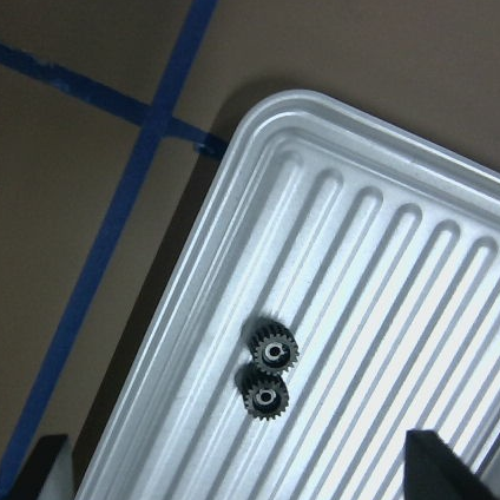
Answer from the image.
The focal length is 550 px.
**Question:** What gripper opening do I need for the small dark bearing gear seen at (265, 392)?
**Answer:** Around 2.3 cm.

